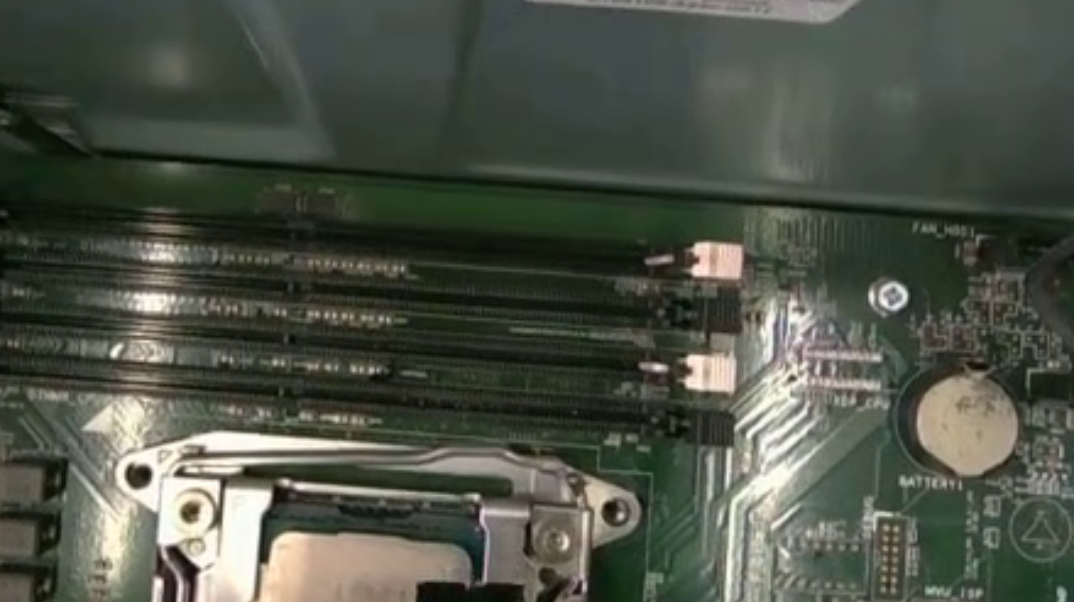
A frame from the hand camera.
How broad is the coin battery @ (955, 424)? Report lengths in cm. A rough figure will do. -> 2 cm
